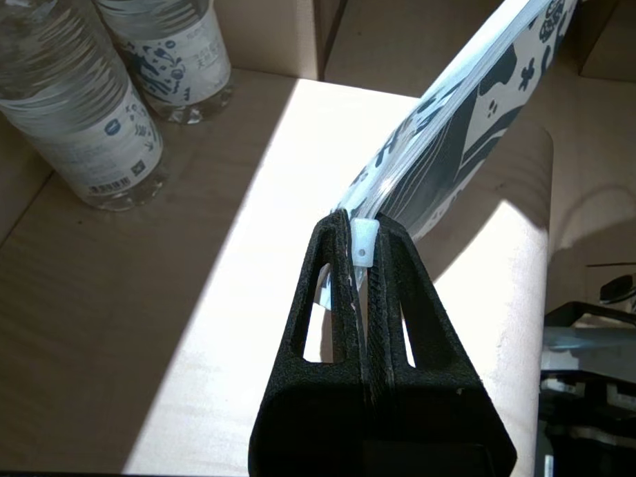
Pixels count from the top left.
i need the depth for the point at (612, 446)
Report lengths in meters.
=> 0.701 meters from the camera.
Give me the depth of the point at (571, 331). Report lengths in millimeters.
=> The camera is 768 millimeters from the point at (571, 331).
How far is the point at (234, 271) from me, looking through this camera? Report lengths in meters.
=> That's 0.284 meters.
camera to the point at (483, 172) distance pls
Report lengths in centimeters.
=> Its depth is about 31.0 centimeters.
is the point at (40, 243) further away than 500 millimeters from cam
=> No.
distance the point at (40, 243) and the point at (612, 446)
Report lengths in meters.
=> Around 0.831 meters, point to point.
